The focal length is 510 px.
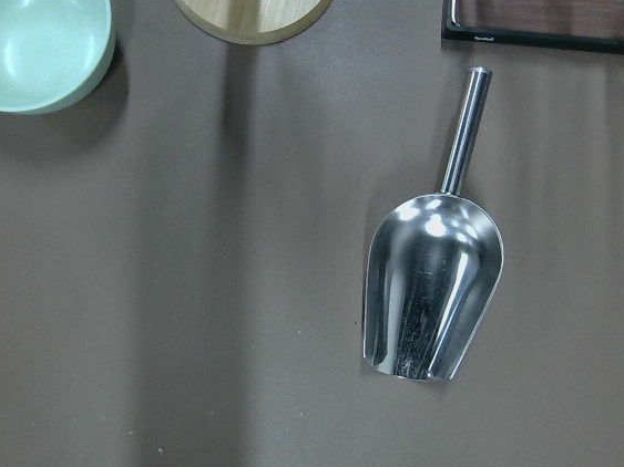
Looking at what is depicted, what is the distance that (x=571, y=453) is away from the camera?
40.6 centimetres

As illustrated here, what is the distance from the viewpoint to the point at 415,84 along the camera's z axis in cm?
42.3

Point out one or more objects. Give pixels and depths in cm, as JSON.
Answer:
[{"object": "metal scoop", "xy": [433, 290], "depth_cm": 38.4}]

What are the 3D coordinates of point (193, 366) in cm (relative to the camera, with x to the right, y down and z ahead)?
(-9.4, 10.6, 40.7)

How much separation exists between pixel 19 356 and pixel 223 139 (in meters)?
0.237

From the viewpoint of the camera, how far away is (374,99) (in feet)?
1.384

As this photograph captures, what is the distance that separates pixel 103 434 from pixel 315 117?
11.95 inches

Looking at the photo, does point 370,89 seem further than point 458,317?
Yes

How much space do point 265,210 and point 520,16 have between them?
0.262m

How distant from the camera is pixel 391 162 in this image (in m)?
0.419

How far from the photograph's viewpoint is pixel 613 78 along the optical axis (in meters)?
0.425

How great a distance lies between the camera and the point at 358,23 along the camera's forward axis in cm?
42.5

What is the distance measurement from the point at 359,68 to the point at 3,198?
308mm

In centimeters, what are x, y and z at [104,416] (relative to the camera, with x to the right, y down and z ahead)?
(-16.3, 14.5, 40.3)

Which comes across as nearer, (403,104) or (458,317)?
(458,317)

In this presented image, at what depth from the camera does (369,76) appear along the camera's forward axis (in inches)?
16.65

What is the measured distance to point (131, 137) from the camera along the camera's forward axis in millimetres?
417
